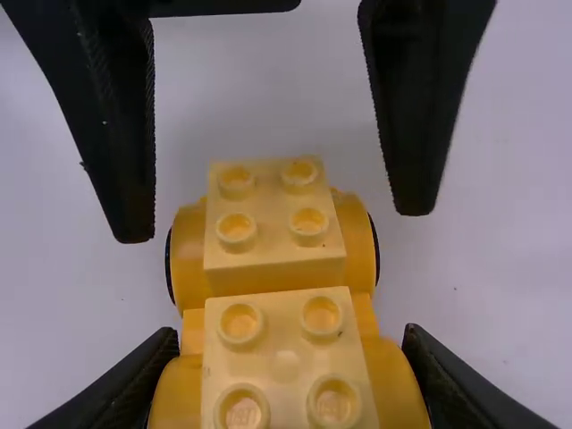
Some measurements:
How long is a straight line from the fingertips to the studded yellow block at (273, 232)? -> roughly 3.4 cm
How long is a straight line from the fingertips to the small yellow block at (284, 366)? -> roughly 2.8 cm
